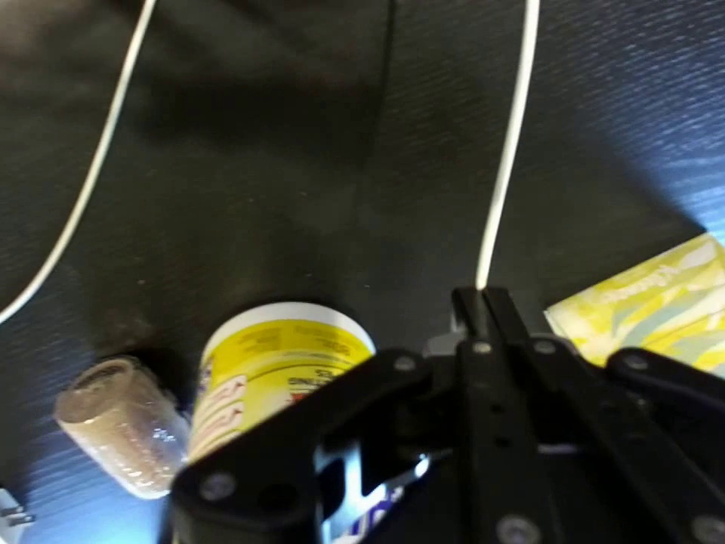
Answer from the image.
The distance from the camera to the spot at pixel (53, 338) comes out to 32.1 cm.
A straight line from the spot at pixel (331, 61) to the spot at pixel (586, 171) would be 14.8 cm long.
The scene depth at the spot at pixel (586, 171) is 29.6 cm.
